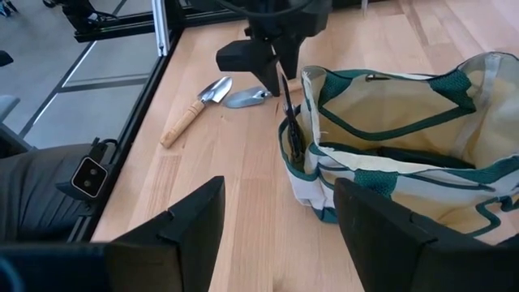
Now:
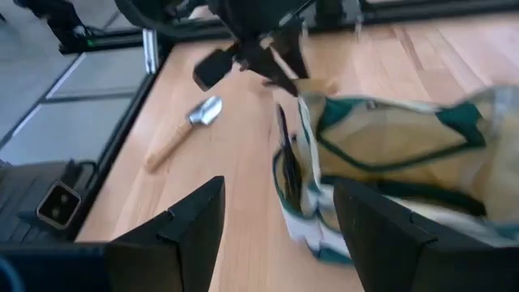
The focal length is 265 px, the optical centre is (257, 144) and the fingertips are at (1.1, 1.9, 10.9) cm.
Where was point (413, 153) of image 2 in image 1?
[409, 121]
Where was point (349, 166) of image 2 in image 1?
[349, 135]
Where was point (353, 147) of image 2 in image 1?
[352, 117]
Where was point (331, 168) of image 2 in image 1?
[333, 137]
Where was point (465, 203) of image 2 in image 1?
[459, 166]
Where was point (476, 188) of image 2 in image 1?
[469, 152]
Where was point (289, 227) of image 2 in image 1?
[295, 190]
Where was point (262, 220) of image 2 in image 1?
[271, 186]
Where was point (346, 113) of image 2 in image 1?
[346, 85]
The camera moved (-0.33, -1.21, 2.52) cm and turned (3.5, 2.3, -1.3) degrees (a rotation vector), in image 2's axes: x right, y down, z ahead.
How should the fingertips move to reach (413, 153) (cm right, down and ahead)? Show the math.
Match in image 1: (409, 121)
Lens distortion: small
Without the rotation = (409, 121) rotated by (-3.5, -2.3, 1.3) degrees = (395, 141)
Shift in x = 395 − 413 = -18 px
Pixels from centre = 395 − 257 = 138 px
Depth = (focal length × move right − pixels from centre × move ahead) ÷ shift = (265 × (-0.33) − 138 × 2.52) ÷ (-18) = (-87.45 − 347.76) ÷ (-18) = -435.21 ÷ (-18) = 24.2 cm
Right of the camera ≈ 14.4 cm
Down from the camera ≈ 0.8 cm
Offset = (right, down, depth) − fingertips = (14.4, 0.8, 24.2) − (1.1, 1.9, 10.9) = (13.3, -1.1, 13.3) cm
Between the fingers? no
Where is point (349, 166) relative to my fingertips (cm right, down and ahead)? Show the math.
Match in image 1: (349, 135)
Lens distortion: small
Without the rotation = (349, 135) rotated by (-3.5, -2.3, 1.3) degrees = (337, 153)
Shift in y = 153 − 166 = -13 px
Pixels from centre = 153 − 144 = 9 px
Depth = (focal length × move down − pixels from centre × move ahead) ÷ shift = (265 × (-1.21) − 9 × 2.52) ÷ (-13) = (-320.65 − 22.68) ÷ (-13) = -343.33 ÷ (-13) = 26.4 cm
Right of the camera = (x − centre x) × depth ÷ focal length = (349 − 257) × 26.4 ÷ 265 = 9.2 cm
Down from the camera = (y − centre y) × depth ÷ focal length = (166 − 144) × 26.4 ÷ 265 = 2.2 cm
Offset = (right, down, depth) − fingertips = (9.2, 2.2, 26.4) − (1.1, 1.9, 10.9) = (8.1, 0.3, 15.5) cm
Between the fingers? no
